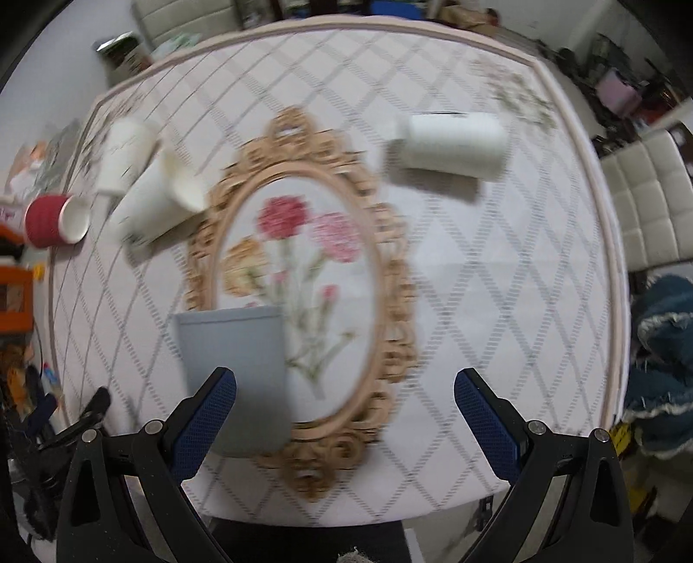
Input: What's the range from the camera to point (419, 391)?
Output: 0.221 meters
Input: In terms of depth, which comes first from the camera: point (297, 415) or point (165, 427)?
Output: Point (165, 427)
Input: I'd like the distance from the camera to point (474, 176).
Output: 0.209 meters
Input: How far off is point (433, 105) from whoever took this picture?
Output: 0.240 meters
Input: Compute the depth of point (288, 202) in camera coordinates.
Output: 0.230 meters
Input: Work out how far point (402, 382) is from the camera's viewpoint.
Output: 0.221 meters
